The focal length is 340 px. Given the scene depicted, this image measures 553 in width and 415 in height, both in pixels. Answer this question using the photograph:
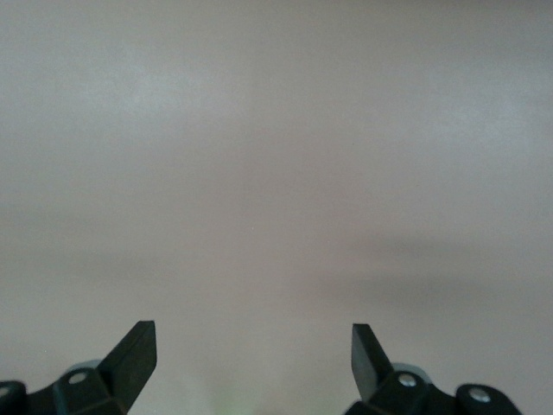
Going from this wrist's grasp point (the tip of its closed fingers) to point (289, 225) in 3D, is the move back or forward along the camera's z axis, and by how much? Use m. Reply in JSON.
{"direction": "forward", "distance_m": 0.409}

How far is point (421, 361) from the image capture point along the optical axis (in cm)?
60.4

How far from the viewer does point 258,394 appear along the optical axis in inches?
24.73

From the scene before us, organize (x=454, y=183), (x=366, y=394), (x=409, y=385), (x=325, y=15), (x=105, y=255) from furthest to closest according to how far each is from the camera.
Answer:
(x=105, y=255) > (x=454, y=183) > (x=325, y=15) > (x=366, y=394) > (x=409, y=385)

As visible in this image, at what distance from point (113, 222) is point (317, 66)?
432 mm

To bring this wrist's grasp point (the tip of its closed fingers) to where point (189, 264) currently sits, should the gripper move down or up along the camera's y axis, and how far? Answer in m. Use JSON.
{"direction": "down", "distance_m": 0.038}

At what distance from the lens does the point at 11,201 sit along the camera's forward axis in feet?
1.893

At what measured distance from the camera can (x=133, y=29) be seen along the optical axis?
525 mm

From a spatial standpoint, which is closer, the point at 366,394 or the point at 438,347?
the point at 366,394

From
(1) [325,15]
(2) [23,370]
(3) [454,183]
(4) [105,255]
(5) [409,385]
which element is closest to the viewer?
(5) [409,385]

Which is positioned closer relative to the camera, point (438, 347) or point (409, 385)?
point (409, 385)

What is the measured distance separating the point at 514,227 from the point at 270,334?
18.17 inches

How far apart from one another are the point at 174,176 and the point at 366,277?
37.2cm

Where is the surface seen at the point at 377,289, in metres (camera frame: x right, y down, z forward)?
(0.173, 0.141, 0.587)

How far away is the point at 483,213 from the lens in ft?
1.834

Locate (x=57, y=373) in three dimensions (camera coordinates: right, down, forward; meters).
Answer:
(-0.422, 0.313, 0.632)

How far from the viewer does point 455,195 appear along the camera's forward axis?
55.6cm

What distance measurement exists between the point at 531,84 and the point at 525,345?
449 millimetres

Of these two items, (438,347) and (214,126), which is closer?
(214,126)

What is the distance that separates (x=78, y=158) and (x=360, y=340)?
1.919 ft

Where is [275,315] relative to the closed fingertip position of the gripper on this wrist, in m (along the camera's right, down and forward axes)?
(0.005, 0.131, 0.437)

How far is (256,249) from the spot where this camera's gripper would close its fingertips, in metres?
0.419

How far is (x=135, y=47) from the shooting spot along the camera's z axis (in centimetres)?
52.9

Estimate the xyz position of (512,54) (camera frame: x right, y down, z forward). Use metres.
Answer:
(0.365, -0.241, 0.516)

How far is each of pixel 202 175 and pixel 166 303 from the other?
0.802ft

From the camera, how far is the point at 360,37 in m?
0.519

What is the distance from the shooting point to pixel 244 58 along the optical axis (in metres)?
0.529
